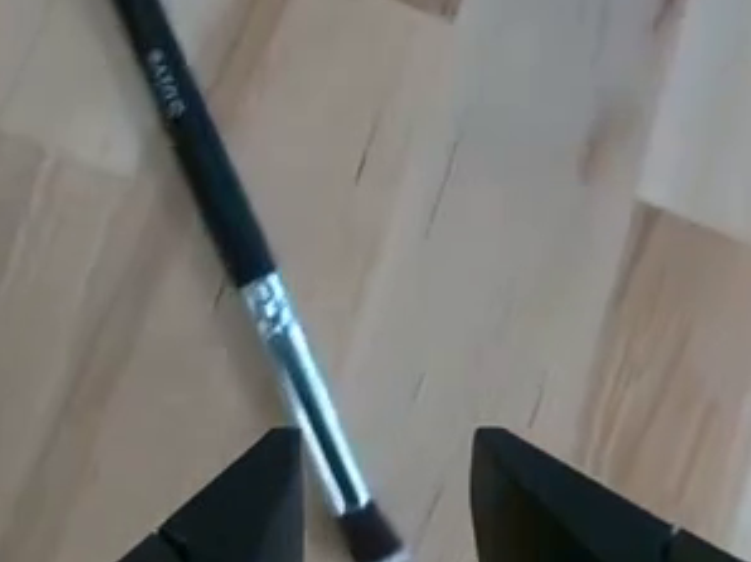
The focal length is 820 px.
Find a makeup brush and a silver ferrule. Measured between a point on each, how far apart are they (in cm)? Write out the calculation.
Makeup brush: pixel (376, 553), depth ≈ 13.6 cm
Silver ferrule: pixel (265, 296), depth ≈ 13.8 cm
Difference across the image ≈ 4.7 cm
Depth difference = 13.8 − 13.6 = 0.2 cm
Total distance = √(difference across the image² + depth difference²) = √(4.7² + 0.2²) = 4.7 cm
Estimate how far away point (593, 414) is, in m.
0.148
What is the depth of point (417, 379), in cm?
14.3
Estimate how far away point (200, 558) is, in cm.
6.9
